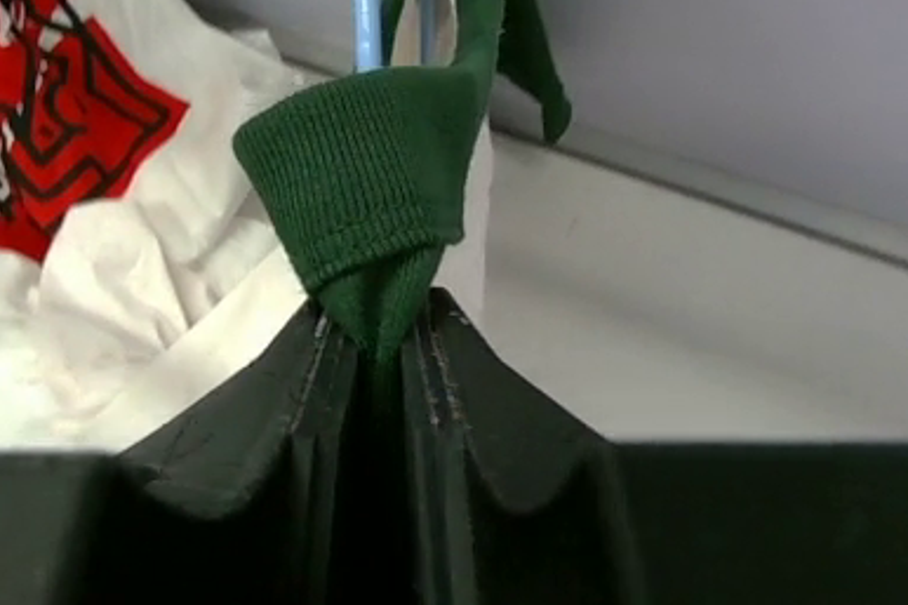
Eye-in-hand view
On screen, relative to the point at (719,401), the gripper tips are higher.
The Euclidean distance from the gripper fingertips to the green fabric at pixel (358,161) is 3.5 centimetres.
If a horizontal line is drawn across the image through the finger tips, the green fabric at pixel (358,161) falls above it.
